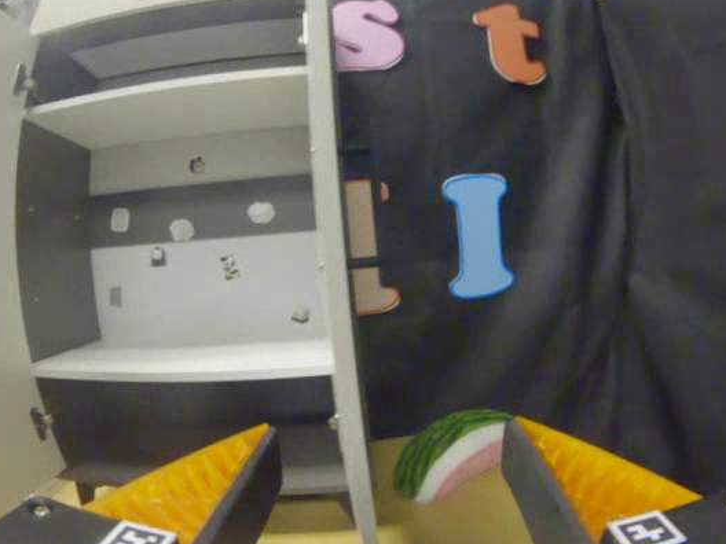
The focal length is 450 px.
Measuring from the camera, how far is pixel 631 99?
94.3 cm

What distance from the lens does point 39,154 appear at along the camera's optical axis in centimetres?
57.0

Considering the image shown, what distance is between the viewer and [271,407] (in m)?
0.931

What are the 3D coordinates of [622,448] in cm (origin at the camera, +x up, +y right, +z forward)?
(-60.6, 75.1, 104.3)

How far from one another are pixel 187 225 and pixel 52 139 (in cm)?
33.2

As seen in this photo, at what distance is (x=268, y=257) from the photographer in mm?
837

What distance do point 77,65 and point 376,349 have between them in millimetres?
942

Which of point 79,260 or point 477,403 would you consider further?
point 477,403

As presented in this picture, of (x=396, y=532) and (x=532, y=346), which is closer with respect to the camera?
(x=396, y=532)

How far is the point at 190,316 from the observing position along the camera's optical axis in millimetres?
829

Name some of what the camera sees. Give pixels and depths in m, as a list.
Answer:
- watermelon-slice toy (450,456): 0.739 m

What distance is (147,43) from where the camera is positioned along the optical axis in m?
0.632

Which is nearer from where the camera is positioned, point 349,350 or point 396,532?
point 349,350

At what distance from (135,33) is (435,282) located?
0.842m

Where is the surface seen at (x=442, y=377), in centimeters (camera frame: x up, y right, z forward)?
(-28.6, 18.6, 101.2)

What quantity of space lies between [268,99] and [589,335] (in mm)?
988

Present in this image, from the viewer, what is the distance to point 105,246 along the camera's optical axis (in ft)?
2.582

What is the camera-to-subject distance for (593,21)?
0.973 m
